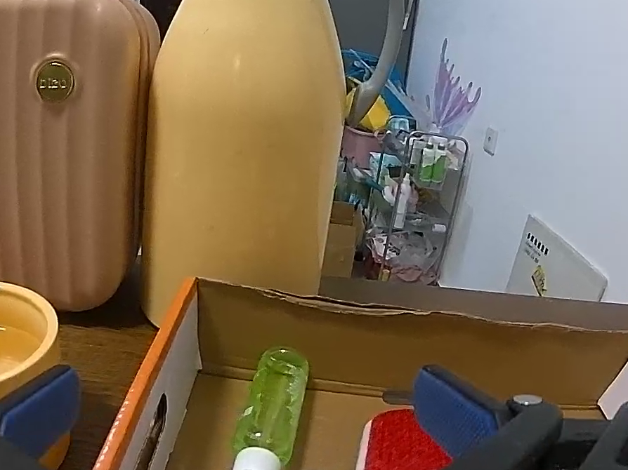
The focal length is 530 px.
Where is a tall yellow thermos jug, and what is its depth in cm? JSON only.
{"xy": [246, 123], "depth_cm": 31.7}
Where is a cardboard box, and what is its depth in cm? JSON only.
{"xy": [390, 326], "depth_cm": 31.3}
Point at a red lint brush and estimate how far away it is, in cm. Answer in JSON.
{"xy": [398, 446], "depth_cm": 22.9}
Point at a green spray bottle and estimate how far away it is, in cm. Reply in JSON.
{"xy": [275, 404], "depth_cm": 27.6}
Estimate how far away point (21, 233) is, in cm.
33.8
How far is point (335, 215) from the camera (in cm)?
218.0
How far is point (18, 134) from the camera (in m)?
0.310
